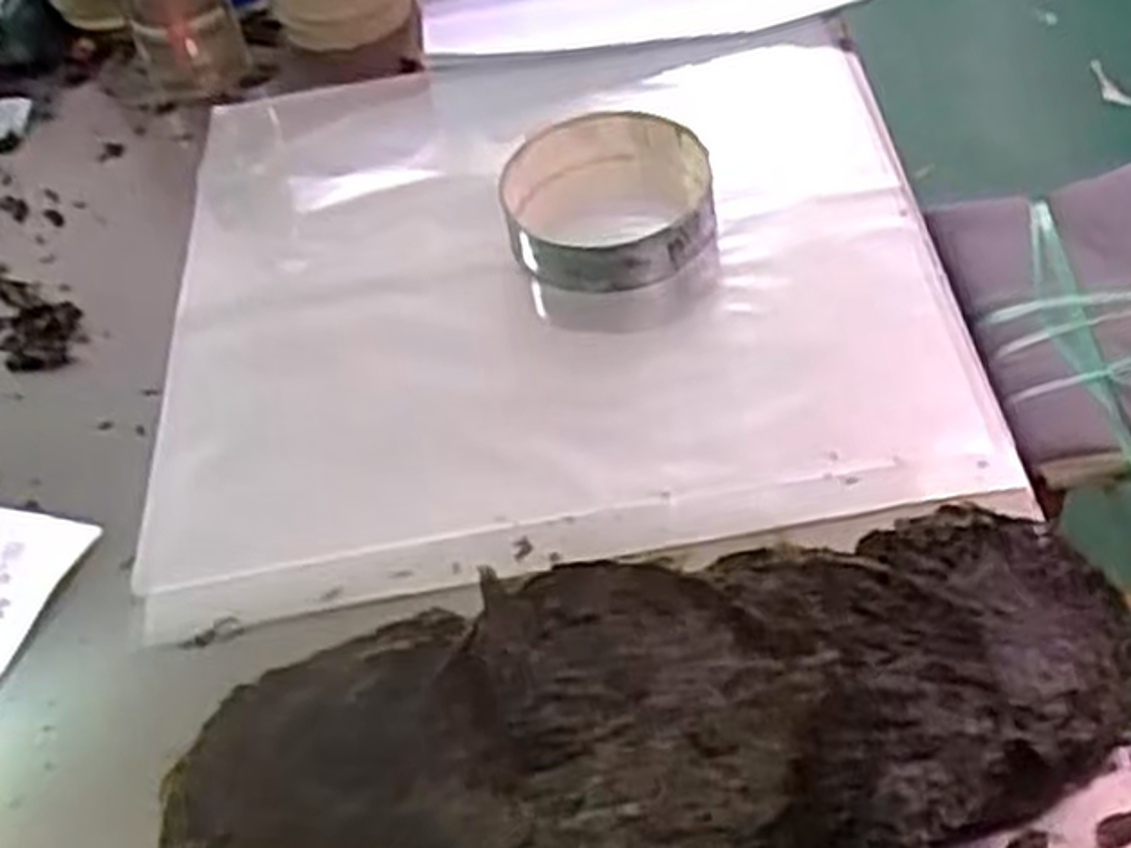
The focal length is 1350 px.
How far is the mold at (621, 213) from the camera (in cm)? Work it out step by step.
Edge pixels: (498, 201), (714, 201)
True size ≈ 18.3 cm
Apparent size = 714 − 498 = 216 px
Depth = focal length × true size / apparent size = 1350 × 18.3 / 216 = 114.4 cm
